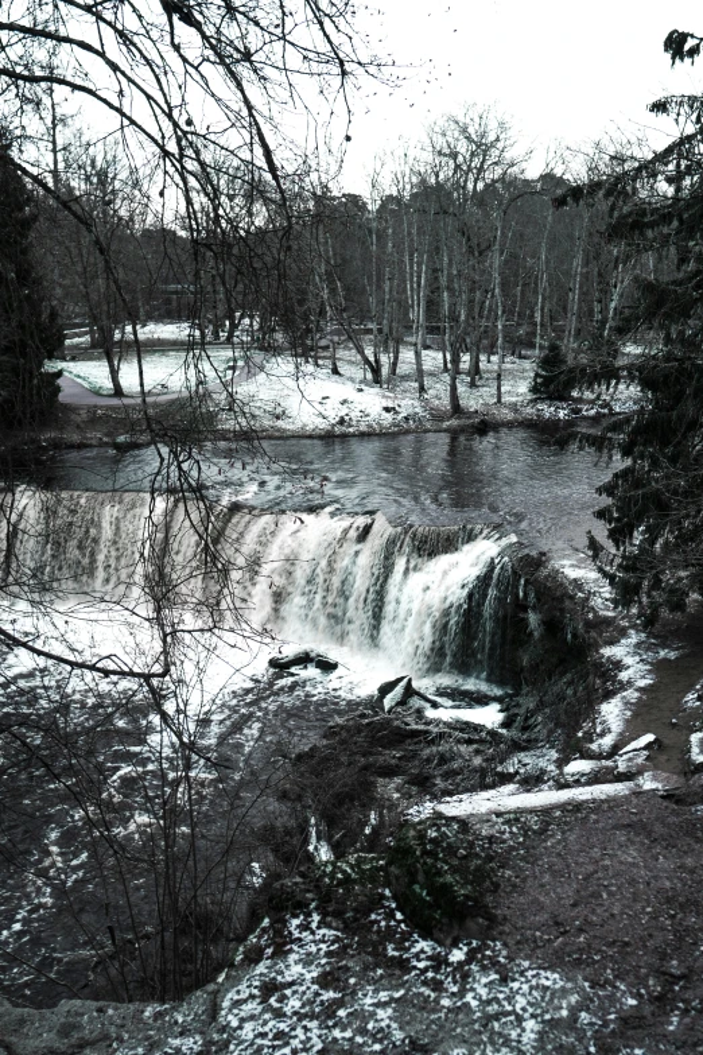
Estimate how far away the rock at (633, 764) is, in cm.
714.1
